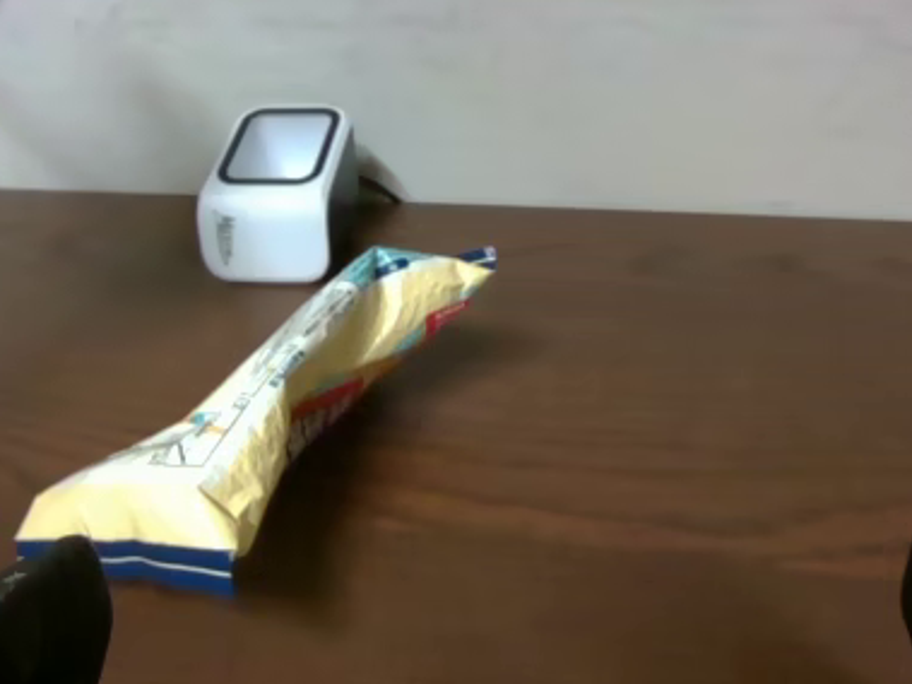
Q: tool tip to the snack bag seen at column 169, row 502, distance please
A: The fingertips are 8.8 inches from the snack bag seen at column 169, row 502.
